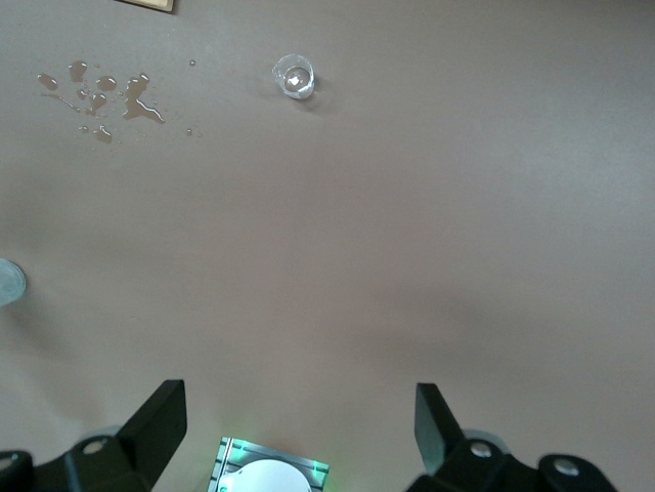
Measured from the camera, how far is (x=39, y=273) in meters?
0.63

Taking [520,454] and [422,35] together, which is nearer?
[422,35]

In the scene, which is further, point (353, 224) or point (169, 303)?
point (169, 303)

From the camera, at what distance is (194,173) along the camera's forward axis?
0.58 metres

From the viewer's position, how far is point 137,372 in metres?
0.66

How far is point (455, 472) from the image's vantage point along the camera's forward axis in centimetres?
9.6

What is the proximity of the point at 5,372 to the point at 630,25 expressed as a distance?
108.5cm

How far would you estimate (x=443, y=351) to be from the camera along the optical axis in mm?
635

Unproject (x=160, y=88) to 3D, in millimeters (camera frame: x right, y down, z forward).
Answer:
(-241, -226, 558)

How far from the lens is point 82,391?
2.207 feet

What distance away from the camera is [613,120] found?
0.55 meters

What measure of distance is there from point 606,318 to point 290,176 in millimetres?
535

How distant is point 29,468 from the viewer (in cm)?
10.1

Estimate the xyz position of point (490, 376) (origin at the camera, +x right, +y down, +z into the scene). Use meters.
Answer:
(0.262, 0.210, 0.642)

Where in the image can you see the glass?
(295, 77)

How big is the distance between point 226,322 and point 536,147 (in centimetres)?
53.5

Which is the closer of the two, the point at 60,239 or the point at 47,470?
the point at 47,470

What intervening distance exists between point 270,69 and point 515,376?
1.982 feet
